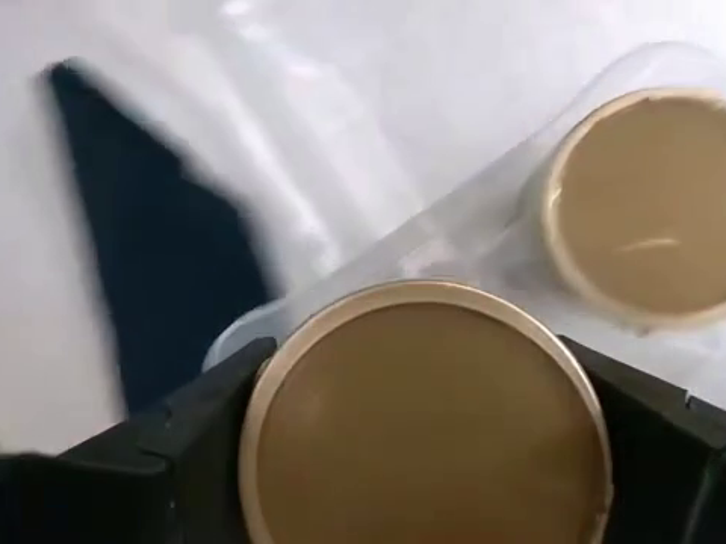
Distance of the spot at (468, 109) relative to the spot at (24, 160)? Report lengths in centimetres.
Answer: 23.9 centimetres
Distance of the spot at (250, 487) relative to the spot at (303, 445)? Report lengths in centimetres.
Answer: 1.1 centimetres
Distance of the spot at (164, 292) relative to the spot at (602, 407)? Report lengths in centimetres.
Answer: 21.6 centimetres
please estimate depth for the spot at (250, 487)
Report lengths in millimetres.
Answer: 78 millimetres
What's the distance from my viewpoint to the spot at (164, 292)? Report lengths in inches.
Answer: 9.6 inches
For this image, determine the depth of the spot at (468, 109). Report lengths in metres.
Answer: 0.237 metres
